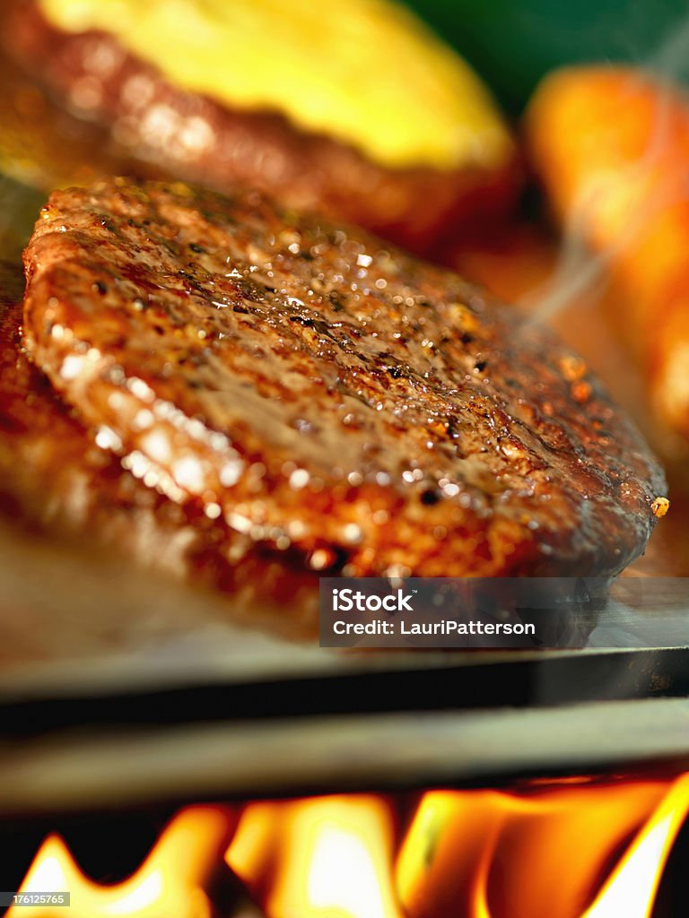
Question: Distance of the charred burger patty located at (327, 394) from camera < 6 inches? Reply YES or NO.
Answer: NO.

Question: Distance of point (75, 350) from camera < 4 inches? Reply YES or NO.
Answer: NO.

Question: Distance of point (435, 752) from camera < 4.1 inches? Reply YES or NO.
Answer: NO.

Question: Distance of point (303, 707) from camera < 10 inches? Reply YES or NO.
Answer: YES.

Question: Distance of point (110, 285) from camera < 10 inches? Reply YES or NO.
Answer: YES.

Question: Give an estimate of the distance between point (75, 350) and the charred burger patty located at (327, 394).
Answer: About 3.9 centimeters apart.

